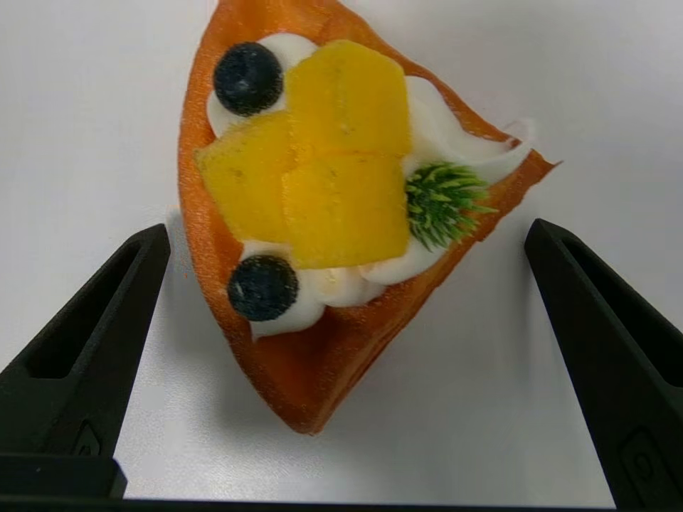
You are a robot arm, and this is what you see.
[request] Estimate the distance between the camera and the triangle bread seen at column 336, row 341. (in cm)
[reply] ~11.3 cm
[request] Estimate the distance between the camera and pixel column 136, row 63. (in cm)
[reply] ~14.8 cm
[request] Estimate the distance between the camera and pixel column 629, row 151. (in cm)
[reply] ~15.0 cm
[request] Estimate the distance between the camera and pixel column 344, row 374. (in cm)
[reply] ~11.6 cm
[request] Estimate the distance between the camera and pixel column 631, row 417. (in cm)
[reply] ~8.8 cm
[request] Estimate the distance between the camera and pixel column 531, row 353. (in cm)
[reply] ~14.0 cm
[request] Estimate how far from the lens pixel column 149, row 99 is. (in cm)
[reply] ~14.5 cm
